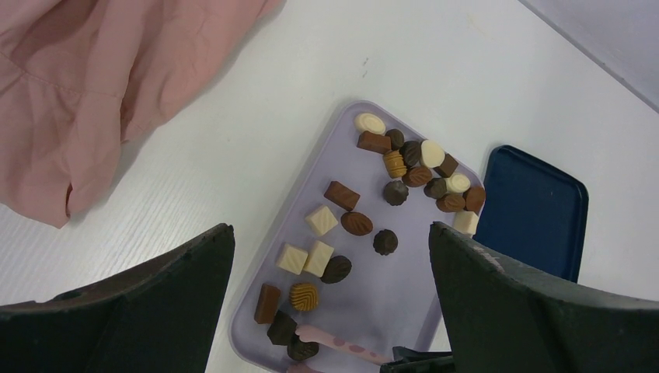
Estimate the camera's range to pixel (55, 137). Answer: 269 mm
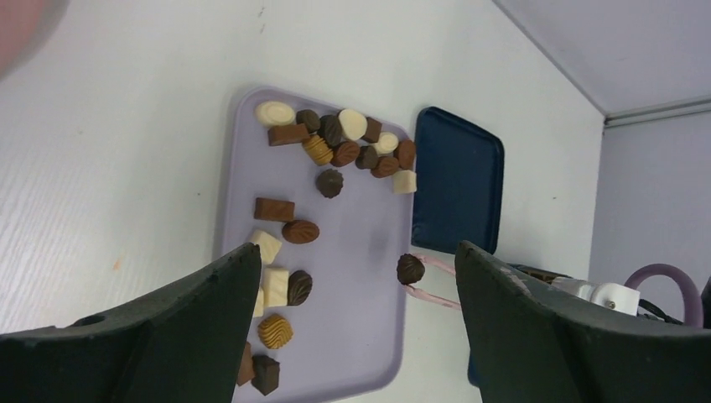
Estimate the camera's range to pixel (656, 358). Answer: 48 mm
